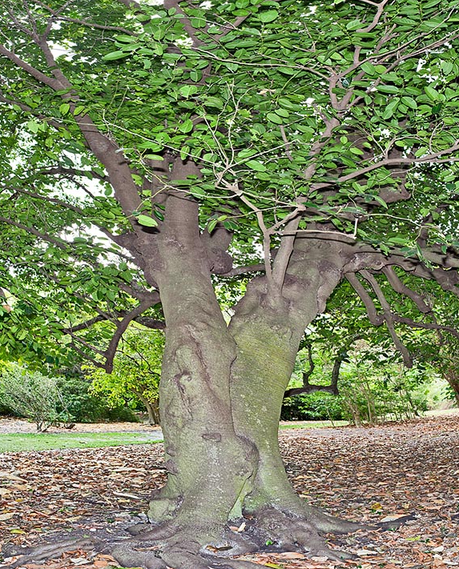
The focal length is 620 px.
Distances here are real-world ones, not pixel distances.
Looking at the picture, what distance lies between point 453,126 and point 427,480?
5.16 m

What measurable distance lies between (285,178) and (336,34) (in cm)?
96

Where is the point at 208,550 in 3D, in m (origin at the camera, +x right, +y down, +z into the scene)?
(-0.15, 1.97, 4.58)

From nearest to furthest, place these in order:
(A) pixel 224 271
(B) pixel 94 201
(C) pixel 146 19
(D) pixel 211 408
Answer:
(C) pixel 146 19, (D) pixel 211 408, (A) pixel 224 271, (B) pixel 94 201

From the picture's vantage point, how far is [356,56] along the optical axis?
3.93 meters

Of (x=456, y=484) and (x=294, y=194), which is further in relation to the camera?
(x=456, y=484)

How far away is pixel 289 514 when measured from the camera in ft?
16.9

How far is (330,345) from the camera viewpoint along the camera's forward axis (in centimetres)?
1283

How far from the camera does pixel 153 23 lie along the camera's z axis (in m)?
3.92

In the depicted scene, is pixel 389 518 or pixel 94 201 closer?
pixel 389 518

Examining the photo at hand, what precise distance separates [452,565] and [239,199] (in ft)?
12.0

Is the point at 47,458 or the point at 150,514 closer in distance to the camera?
the point at 150,514

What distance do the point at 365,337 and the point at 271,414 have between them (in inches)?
279

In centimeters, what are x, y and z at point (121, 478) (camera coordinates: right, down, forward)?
(-153, 274, 876)

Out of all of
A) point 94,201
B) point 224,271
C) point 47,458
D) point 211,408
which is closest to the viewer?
point 211,408

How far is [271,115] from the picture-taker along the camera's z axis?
153 inches

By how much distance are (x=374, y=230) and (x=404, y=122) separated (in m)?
2.20

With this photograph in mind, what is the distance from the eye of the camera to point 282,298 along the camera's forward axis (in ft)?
19.7

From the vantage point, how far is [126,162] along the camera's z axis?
6517 mm

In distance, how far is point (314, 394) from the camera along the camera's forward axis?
998 inches

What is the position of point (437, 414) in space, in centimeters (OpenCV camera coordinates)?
(836, 523, 2491)

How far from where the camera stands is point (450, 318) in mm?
11869

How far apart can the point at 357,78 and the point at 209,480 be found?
3223 millimetres
